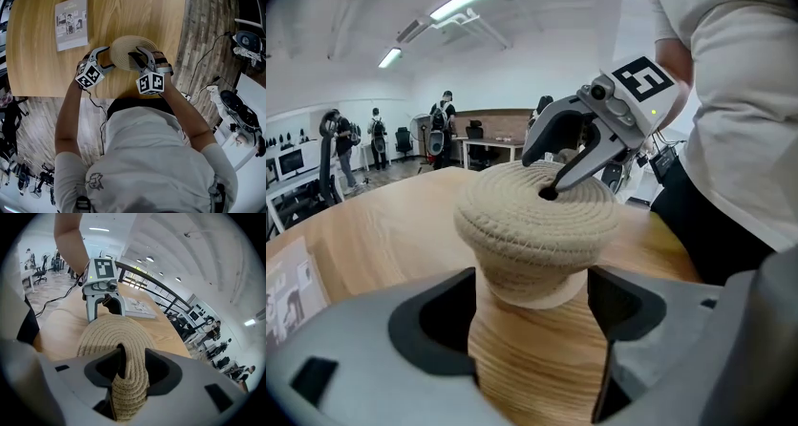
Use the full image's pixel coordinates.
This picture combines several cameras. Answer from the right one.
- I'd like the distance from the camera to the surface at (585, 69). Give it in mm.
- That's 1664 mm.
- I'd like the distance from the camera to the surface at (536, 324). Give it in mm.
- That's 138 mm.
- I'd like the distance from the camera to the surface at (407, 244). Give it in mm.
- That's 185 mm.
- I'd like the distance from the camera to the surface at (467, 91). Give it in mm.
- That's 2516 mm.
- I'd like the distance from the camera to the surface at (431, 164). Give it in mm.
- That's 3463 mm.
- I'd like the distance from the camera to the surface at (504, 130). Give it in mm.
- That's 2769 mm.
